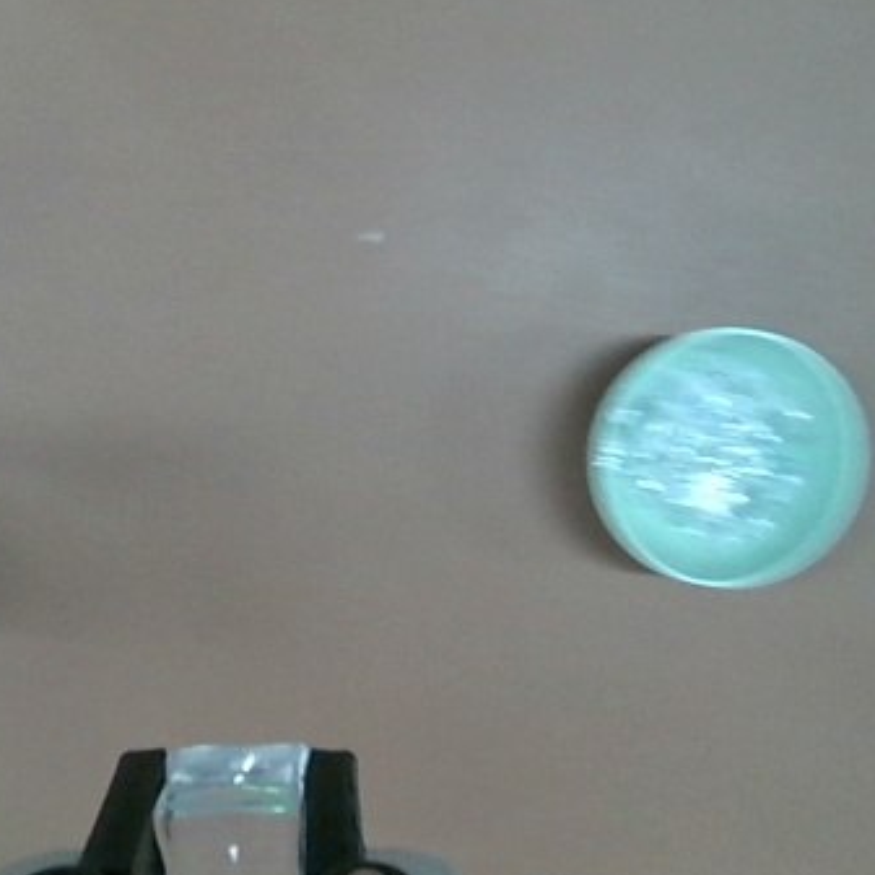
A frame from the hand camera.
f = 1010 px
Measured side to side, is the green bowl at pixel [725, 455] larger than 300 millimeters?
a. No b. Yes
a. No
